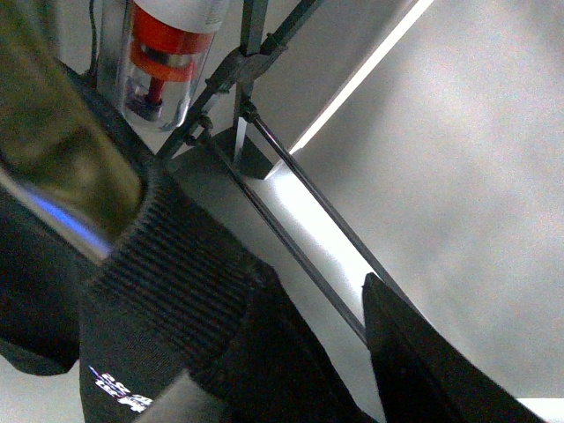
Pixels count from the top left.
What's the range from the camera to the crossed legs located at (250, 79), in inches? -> About 32.6 inches.
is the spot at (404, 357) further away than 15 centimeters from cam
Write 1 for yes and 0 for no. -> 0
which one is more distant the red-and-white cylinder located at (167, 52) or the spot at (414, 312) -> It's the red-and-white cylinder located at (167, 52).
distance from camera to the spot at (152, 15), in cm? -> About 34.4 centimeters.
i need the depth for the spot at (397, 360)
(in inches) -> It's roughly 3.1 inches from the lens.
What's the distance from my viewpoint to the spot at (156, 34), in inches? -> It's 14.3 inches away.
